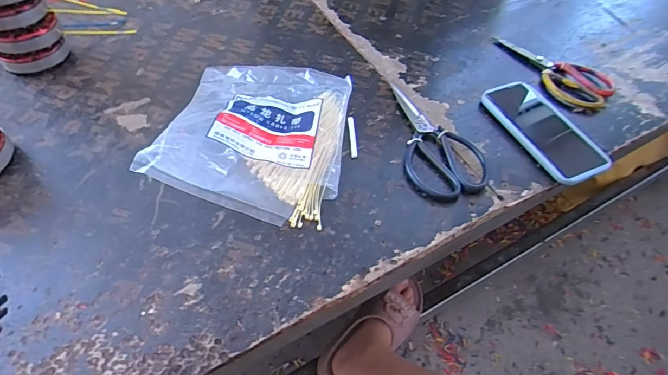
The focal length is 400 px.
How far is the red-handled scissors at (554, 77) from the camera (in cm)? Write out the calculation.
Edges: (494, 43), (613, 83)
Physical size across the line of sight: about 19.4 cm
Size in pixels = sqrt((613 - 494)^2 + (83 - 43)^2) = 126 px
Depth = focal length * physical size / size in pixels = 400 * 19.4 / 126 = 61.6 cm
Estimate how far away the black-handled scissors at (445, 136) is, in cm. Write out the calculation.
Edges: (390, 83), (481, 191)
Physical size across the line of sight: about 17.7 cm
Size in pixels = sqrt((481 - 390)^2 + (191 - 83)^2) = 141 px
Depth = focal length * physical size / size in pixels = 400 * 17.7 / 141 = 50.2 cm
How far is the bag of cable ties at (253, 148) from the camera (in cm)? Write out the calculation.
Edges: (129, 166), (340, 166)
Physical size across the line of sight: about 25.3 cm
Size in pixels = 340 - 129 = 211 px
Depth = focal length * physical size / size in pixels = 400 * 25.3 / 211 = 48.0 cm
